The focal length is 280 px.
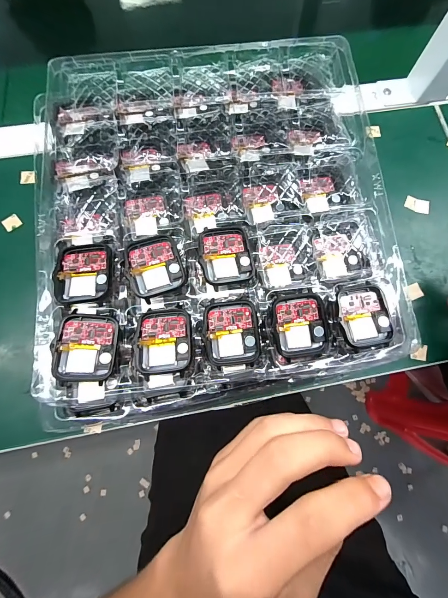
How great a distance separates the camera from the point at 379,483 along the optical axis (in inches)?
5.64

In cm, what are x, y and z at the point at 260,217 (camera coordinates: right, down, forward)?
(3.2, -7.0, 23.1)

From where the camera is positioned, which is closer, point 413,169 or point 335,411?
point 413,169

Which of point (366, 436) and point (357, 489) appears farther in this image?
point (366, 436)

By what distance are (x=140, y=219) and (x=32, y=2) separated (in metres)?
0.932

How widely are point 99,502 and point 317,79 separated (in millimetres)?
1129

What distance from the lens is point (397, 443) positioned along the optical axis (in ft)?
3.000

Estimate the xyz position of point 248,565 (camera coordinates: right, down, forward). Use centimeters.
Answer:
(1.2, 11.3, 13.3)

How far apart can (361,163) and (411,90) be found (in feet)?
0.692

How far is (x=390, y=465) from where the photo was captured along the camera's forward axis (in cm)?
91.3

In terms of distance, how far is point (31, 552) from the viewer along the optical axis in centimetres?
90.7

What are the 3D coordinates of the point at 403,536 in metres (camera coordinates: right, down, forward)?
(0.543, 0.702, 0.873)

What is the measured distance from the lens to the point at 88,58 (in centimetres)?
24.9

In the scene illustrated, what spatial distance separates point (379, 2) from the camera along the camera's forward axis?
2.882 feet

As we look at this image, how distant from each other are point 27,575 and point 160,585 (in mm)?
1039

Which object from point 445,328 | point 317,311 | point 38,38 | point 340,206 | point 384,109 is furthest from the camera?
point 38,38

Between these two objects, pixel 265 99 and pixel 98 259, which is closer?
pixel 98 259

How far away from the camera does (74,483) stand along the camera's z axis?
0.926 m

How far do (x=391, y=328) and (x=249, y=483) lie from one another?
138 mm

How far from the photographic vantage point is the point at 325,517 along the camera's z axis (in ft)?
0.428

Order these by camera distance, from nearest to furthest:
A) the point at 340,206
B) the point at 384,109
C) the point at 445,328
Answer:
the point at 340,206 < the point at 445,328 < the point at 384,109

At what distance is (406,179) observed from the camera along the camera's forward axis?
0.302m

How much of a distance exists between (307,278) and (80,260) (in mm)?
169
